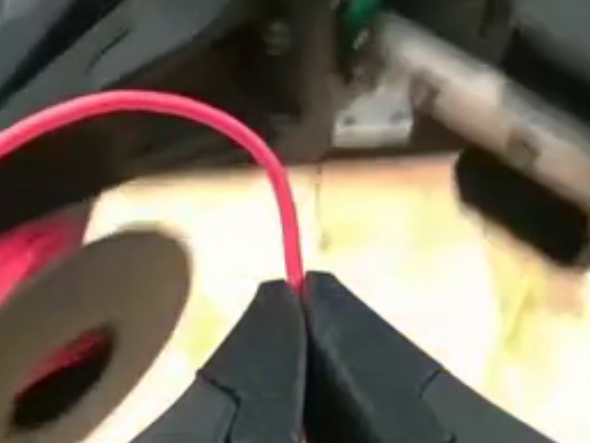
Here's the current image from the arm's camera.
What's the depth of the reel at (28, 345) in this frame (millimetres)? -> Approximately 125 millimetres.
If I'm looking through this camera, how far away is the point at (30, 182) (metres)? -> Approximately 0.127 metres.
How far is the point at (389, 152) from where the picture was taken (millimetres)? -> Approximately 490 millimetres.
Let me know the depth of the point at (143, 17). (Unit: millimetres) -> Approximately 128 millimetres.
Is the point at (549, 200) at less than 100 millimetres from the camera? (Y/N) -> N.
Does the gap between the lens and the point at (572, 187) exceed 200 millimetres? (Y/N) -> N.
